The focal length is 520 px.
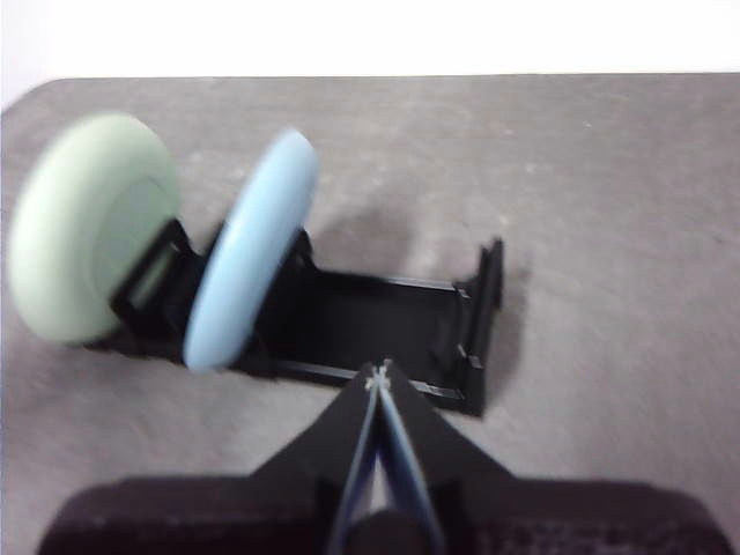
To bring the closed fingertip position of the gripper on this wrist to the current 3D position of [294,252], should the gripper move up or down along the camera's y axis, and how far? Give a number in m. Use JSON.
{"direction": "up", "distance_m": 0.046}

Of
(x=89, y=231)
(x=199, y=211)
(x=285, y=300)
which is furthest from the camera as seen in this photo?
(x=199, y=211)

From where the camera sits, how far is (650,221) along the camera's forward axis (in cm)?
50.0

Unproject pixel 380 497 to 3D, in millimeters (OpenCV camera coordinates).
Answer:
(1, 123, 290)

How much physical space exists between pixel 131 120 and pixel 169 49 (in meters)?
0.494

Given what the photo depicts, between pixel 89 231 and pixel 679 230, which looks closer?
pixel 89 231

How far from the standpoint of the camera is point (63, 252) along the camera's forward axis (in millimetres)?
371

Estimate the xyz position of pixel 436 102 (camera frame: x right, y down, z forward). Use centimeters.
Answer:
(7.6, -23.2, 69.8)

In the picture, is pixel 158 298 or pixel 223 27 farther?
pixel 223 27

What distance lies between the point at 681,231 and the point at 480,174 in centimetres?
20.8

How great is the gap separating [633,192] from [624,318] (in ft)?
0.526

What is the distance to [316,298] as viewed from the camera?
1.626 feet

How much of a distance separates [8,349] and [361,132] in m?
0.461

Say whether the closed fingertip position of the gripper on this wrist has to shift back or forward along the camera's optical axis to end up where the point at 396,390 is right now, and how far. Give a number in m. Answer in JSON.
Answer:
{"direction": "back", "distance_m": 0.022}

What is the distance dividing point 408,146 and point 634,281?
12.25 inches

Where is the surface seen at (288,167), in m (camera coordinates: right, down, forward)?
(-0.060, -0.072, 0.344)

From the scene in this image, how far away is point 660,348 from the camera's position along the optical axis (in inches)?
16.22

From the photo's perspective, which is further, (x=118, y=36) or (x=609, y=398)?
(x=118, y=36)

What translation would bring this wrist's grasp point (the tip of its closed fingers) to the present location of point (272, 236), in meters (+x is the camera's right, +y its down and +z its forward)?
(-0.069, -0.051, 0.201)

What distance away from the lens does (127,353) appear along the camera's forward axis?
1.599 ft

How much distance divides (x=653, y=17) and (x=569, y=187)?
259 millimetres

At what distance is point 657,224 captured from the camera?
495 mm

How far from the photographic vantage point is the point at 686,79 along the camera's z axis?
0.642 m

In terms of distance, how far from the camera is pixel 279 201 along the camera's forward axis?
333mm

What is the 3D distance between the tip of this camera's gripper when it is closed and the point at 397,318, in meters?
0.334

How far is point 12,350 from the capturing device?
1.699ft

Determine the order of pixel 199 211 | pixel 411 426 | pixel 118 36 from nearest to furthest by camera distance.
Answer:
pixel 411 426 → pixel 199 211 → pixel 118 36
